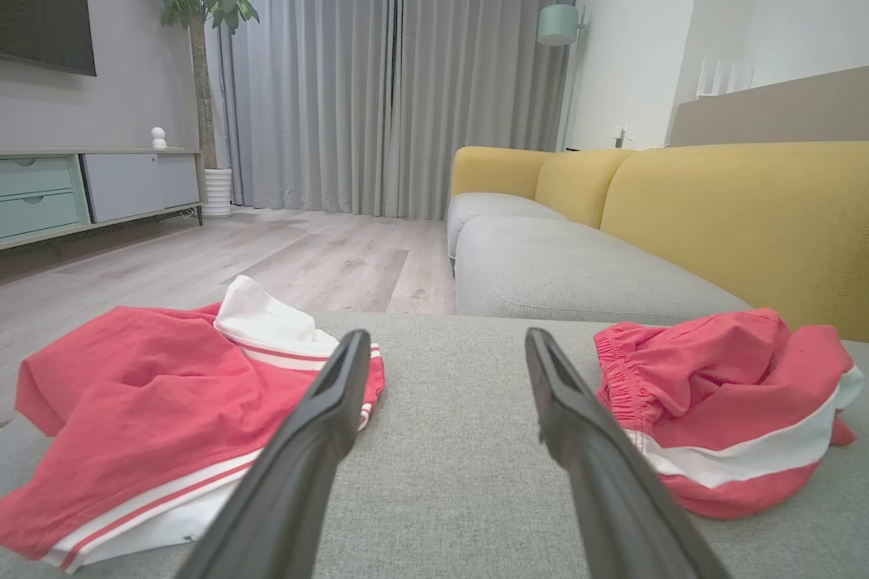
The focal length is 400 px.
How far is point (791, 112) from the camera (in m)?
1.134
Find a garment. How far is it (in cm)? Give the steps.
Location: (728, 388)
Endpoints: (723, 313), (743, 514)
Size in the image = √((743 − 723)² + (514 − 313)²) = 202 px
Physical size ≈ 13.4 cm
Depth = focal length × physical size / size in the image = 400 × 13.4 / 202 = 26.5 cm
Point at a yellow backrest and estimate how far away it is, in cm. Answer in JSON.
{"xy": [814, 226], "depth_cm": 71.4}
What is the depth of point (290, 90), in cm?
339.8
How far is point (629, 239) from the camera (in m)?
1.431
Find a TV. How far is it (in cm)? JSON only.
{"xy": [28, 31], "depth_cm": 161.7}
